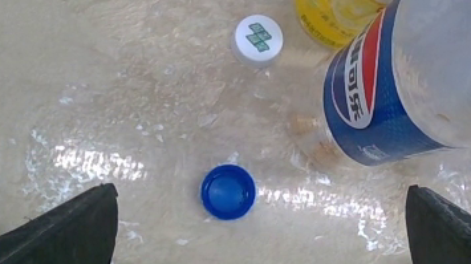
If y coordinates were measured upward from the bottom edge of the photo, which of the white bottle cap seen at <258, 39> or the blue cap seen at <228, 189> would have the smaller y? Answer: The blue cap.
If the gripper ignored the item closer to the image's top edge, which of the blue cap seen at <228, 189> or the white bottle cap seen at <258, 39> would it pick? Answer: The blue cap.
